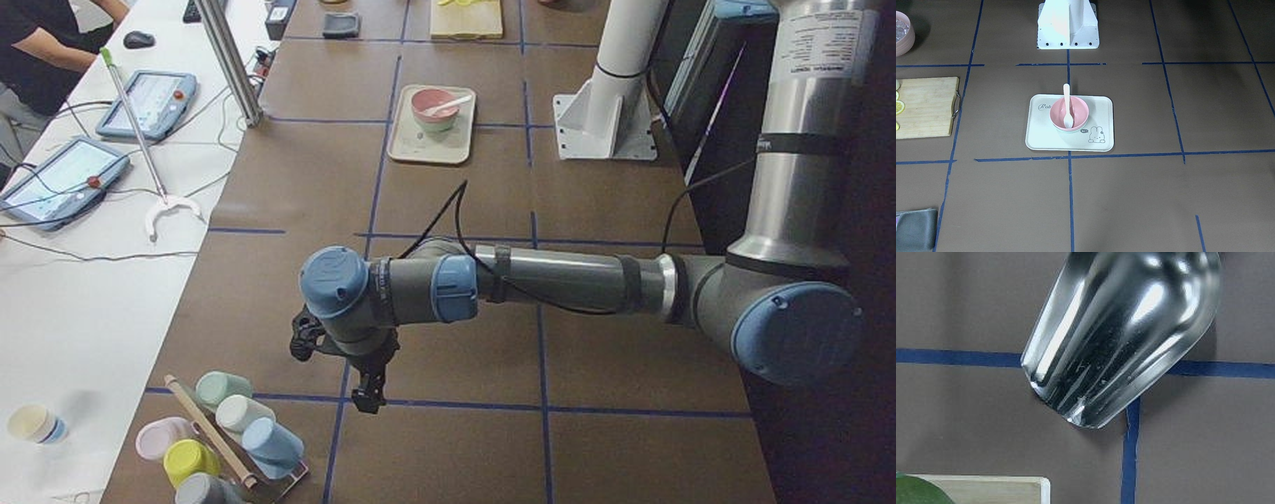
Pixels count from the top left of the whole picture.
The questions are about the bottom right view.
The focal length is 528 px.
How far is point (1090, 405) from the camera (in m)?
0.35
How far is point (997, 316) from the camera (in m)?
0.37
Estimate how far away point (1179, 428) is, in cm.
36.1
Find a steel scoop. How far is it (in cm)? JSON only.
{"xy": [1128, 308], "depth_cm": 33.7}
